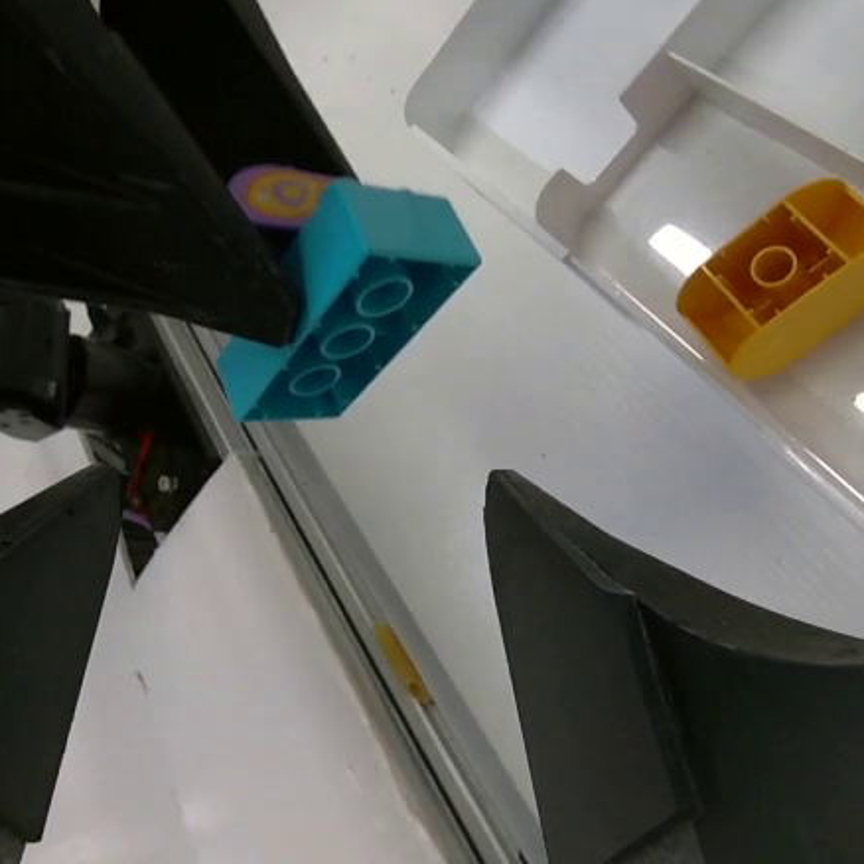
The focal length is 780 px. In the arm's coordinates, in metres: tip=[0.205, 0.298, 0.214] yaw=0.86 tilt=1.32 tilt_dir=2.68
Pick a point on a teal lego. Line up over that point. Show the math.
Teal lego: at (379, 257)
Going straight down, the gripper lands at: (681, 571)
Error right in the image ≈ 0.021 m, after correcting for the viewing angle (in raw pixels, the point is left of the landing spot)
Error up in the image ≈ 0.041 m
Image right, in the arm's axes = (cos(yaw), sin(yaw)) = (cos(0.86), sin(0.86)) = (0.652, 0.758)
Image up, in the arm's axes = (-sin(yaw), cos(yaw)) = (-0.758, 0.652)
Move = error right × image right + error up × image up = 0.021 × (0.652, 0.758) + 0.041 × (-0.758, 0.652) = (-0.017, 0.043) m
New position = tip + move = (0.205, 0.298) + (-0.017, 0.043) = (0.188, 0.341) m
Length of the move = √((-0.017)² + 0.043²) = 0.046 m
Already lined up (within 0.02 m)? 0.046 ≥ 0.02, so no
